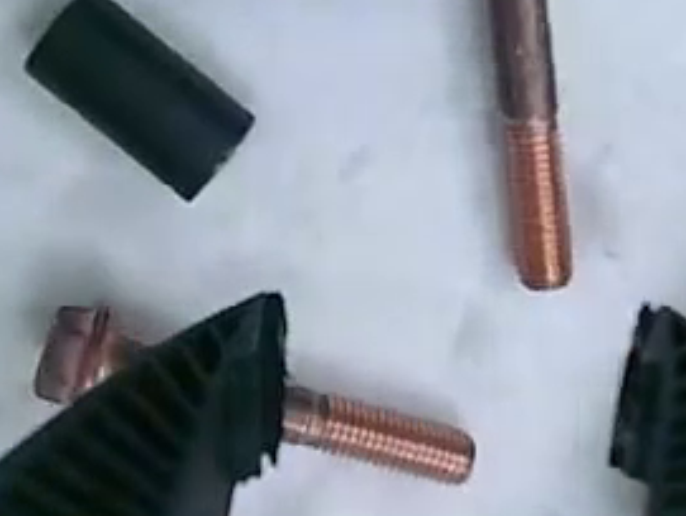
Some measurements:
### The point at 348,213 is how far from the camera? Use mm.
187 mm

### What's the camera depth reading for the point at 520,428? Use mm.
196 mm

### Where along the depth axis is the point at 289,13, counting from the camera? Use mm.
180 mm

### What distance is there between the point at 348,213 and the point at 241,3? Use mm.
38 mm

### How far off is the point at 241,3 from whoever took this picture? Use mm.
179 mm

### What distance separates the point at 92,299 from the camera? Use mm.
189 mm

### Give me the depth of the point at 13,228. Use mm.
186 mm

